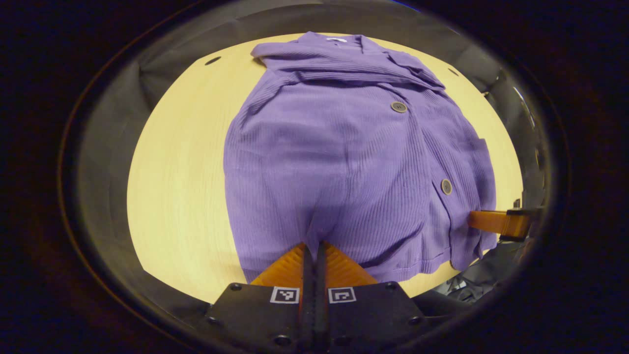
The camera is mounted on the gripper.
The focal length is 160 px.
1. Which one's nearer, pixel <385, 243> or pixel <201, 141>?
Pixel <385, 243>
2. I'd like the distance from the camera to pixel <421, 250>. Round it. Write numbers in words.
Twelve centimetres
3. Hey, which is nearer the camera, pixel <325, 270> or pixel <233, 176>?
Pixel <325, 270>
